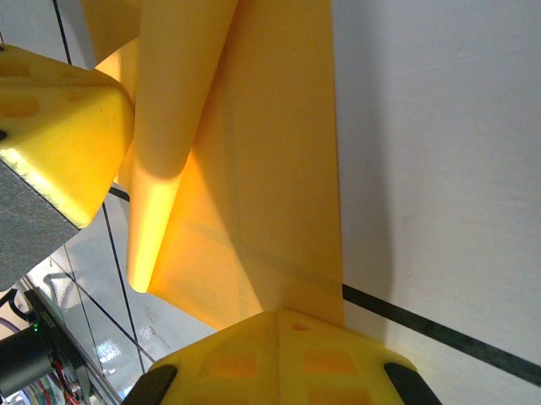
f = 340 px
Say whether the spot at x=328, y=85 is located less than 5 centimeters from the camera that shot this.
no

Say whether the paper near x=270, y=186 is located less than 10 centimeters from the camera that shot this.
yes

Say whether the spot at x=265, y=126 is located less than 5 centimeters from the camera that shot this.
no

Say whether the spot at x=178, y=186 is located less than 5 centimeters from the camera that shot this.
no

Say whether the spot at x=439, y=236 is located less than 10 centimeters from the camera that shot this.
yes

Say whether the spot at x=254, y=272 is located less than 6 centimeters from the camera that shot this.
no

